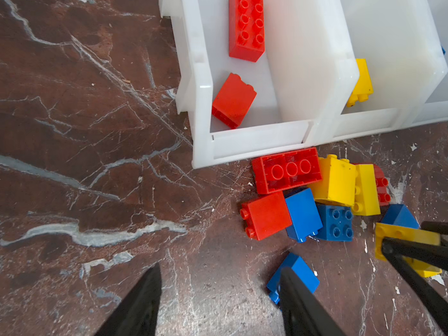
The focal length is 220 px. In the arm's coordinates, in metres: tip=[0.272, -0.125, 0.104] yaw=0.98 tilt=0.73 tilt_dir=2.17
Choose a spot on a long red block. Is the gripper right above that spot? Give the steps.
Long red block: pixel (246, 21)
Going straight down, the gripper lands at: (181, 244)
Gap right in the picture ≈ 0.052 m
Gap up in the picture ≈ 0.197 m
Picture right, in the arm's axes = (cos(yaw), sin(yaw)) = (cos(0.98), sin(0.98)) = (0.557, 0.830)
Picture up, in the arm's axes = (-sin(yaw), cos(yaw)) = (-0.830, 0.557)
Move = gap right × picture right + gap up × picture up = 0.052 × (0.557, 0.830) + 0.197 × (-0.830, 0.557) = (-0.135, 0.153) m
Goal = tip + move = (0.272, -0.125) + (-0.135, 0.153) = (0.137, 0.028) m
Length of the move = √((-0.135)² + 0.153²) = 0.204 m
Lined up (within 0.02 m)? 0.204 ≥ 0.02, so no
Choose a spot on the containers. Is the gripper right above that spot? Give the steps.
Containers: pixel (306, 48)
Going straight down, the gripper lands at: (181, 244)
Gap right in the picture ≈ 0.094 m
Gap up in the picture ≈ 0.154 m
Picture right, in the arm's axes = (cos(yaw), sin(yaw)) = (cos(0.98), sin(0.98)) = (0.557, 0.830)
Picture up, in the arm's axes = (-sin(yaw), cos(yaw)) = (-0.830, 0.557)
Move = gap right × picture right + gap up × picture up = 0.094 × (0.557, 0.830) + 0.154 × (-0.830, 0.557) = (-0.075, 0.164) m
Goal = tip + move = (0.272, -0.125) + (-0.075, 0.164) = (0.197, 0.039) m
Length of the move = √((-0.075)² + 0.164²) = 0.180 m
Lined up (within 0.02 m)? 0.180 ≥ 0.02, so no
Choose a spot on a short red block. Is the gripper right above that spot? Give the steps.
Short red block: pixel (233, 100)
Going straight down, the gripper lands at: (181, 244)
Gap right in the picture ≈ 0.041 m
Gap up in the picture ≈ 0.120 m
Picture right, in the arm's axes = (cos(yaw), sin(yaw)) = (cos(0.98), sin(0.98)) = (0.557, 0.830)
Picture up, in the arm's axes = (-sin(yaw), cos(yaw)) = (-0.830, 0.557)
Move = gap right × picture right + gap up × picture up = 0.041 × (0.557, 0.830) + 0.120 × (-0.830, 0.557) = (-0.077, 0.101) m
Goal = tip + move = (0.272, -0.125) + (-0.077, 0.101) = (0.195, -0.024) m
Length of the move = √((-0.077)² + 0.101²) = 0.127 m
Lined up (within 0.02 m)? 0.127 ≥ 0.02, so no
